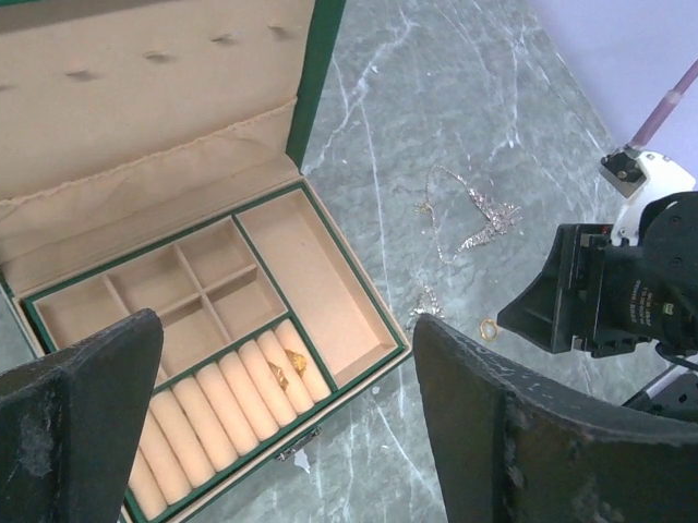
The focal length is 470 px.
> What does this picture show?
It shows a green jewelry box with a beige lining on a marbled grey surface, with some jewelry lying beside it and robot grippers in view.
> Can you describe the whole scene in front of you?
A green jewelry box with a beige lining sits on a grey marble-patterned surface, with a couple of gold-coloured pieces held in its padded ring rolls and its other compartments empty. To the right of it lie a sparkly silver necklace, another small silver piece and a gold-coloured ring. The dark fingers of your own gripper frame the bottom of the view, and another black and white robot gripper reaches in from the right near the ring.
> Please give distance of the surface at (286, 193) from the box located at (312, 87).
3.3 inches
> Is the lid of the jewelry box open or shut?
The lid is open.
